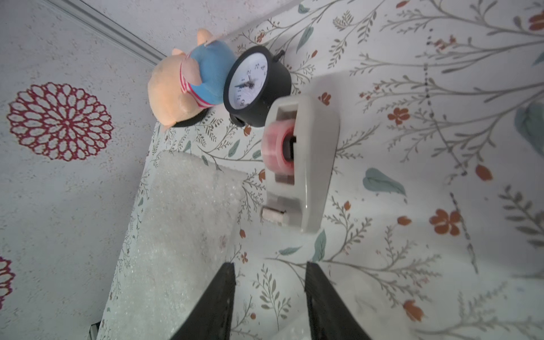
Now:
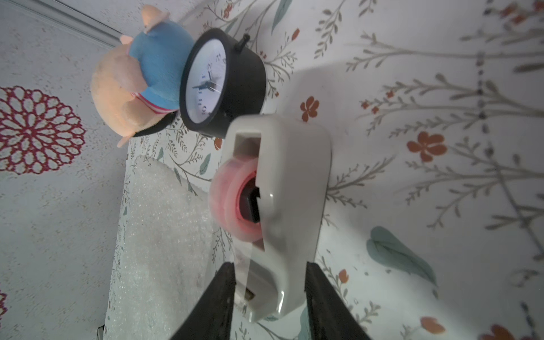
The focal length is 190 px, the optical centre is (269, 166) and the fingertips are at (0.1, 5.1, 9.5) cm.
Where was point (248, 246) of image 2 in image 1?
[280, 187]
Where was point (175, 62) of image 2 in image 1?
[223, 68]
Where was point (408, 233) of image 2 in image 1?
[389, 168]
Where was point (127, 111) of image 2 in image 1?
[182, 100]
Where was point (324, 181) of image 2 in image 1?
[334, 145]
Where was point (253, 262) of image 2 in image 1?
[283, 197]
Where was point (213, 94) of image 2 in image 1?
[252, 90]
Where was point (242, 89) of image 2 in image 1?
[276, 86]
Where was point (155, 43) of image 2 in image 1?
[211, 53]
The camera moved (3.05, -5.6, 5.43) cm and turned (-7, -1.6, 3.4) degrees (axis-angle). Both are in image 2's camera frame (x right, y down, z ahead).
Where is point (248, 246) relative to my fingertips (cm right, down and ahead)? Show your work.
Match in image 1: (280, 187)
Lens distortion: small
Without the rotation = (280, 187) rotated by (7, 1.6, -3.4) degrees = (286, 163)
Parallax in y = 163 - 246 = -83 px
Pixels from centre = 163 - 166 = -3 px
Depth = (focal length * move down - pixels from centre * move ahead) / parallax = (190 * (-5.6) - (-3) * 5.43) / (-83) = (-1064 - (-16.29)) / (-83) = -1047.71 / (-83) = 12.6 cm
Right of the camera ~ -1.4 cm
Down from the camera ~ 4.9 cm
From the fingertips = (right, down, depth) - fingertips = (-1.4, 4.9, 12.6) - (0.1, 5.1, 9.5) = (-1.5, -0.2, 3.1) cm
Between the fingers? no
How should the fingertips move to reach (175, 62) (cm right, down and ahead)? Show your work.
Match in image 1: (223, 68)
Lens distortion: small
Without the rotation = (223, 68) rotated by (7, 1.6, -3.4) degrees = (219, 40)
Parallax in x = 219 - 175 = 44 px
Pixels from centre = 219 - 269 = -50 px
Depth = (focal length * move right - pixels from centre * move ahead) / parallax = (190 * 3.05 - (-50) * 5.43) / 44 = (579.5 - (-271.5)) / 44 = 851 / 44 = 19.3 cm
Right of the camera ~ -9.6 cm
Down from the camera ~ -9.8 cm
From the fingertips = (right, down, depth) - fingertips = (-9.6, -9.8, 19.3) - (0.1, 5.1, 9.5) = (-9.7, -14.9, 9.8) cm
Between the fingers? no
